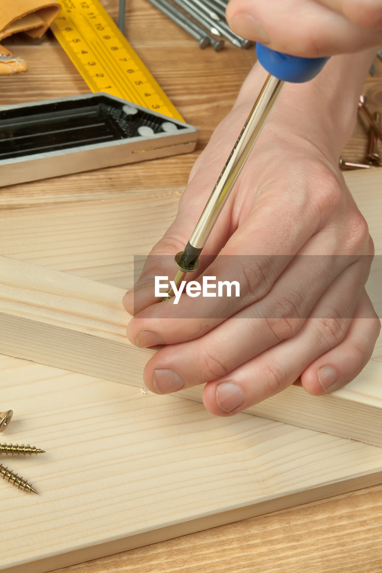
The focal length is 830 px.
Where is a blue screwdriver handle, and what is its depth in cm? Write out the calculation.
Location: (289, 65)
Endpoints: (257, 57), (320, 71)
Apparent size = sqrt((320 - 257)**2 + (71 - 57)**2) = 65 px
True size ~ 2.6 cm
Distance = focal length * true size / apparent size = 830 * 2.6 / 65 = 33.2 cm
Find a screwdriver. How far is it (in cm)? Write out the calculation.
Location: (243, 148)
Endpoints: (165, 300), (291, 57)
Apparent size = sqrt((291 - 165)**2 + (300 - 57)**2) = 274 px
True size ~ 12.4 cm
Distance = focal length * true size / apparent size = 830 * 12.4 / 274 = 37.6 cm
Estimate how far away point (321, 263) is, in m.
0.50
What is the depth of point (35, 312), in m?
0.49
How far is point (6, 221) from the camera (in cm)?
56.9
